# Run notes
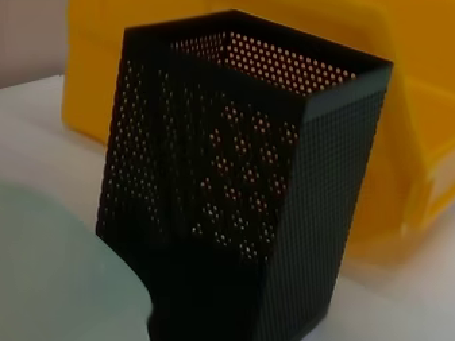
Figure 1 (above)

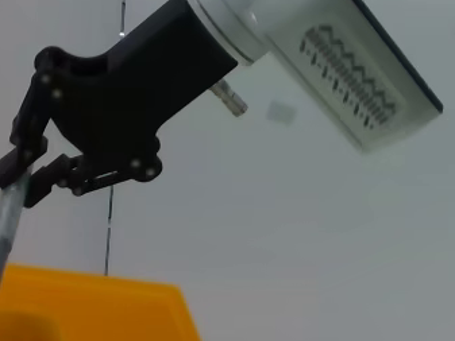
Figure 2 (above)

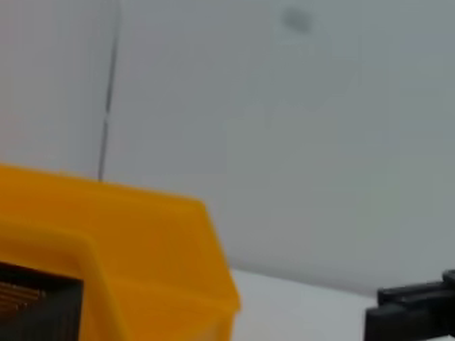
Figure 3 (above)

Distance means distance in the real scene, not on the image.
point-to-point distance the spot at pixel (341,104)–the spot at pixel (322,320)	21 centimeters
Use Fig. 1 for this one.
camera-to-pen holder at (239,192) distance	26 centimeters
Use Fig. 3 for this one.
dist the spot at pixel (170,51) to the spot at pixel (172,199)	35 centimeters
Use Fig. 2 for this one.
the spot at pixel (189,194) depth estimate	89 centimeters
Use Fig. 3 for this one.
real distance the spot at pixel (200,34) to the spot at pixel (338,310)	30 centimeters
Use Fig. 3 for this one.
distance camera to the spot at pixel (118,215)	53 centimeters
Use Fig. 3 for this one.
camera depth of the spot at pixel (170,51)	84 centimeters
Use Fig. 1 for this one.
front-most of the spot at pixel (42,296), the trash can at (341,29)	The spot at pixel (42,296)
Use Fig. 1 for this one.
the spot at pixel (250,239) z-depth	26 centimeters
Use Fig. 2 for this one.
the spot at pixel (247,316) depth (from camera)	86 centimeters
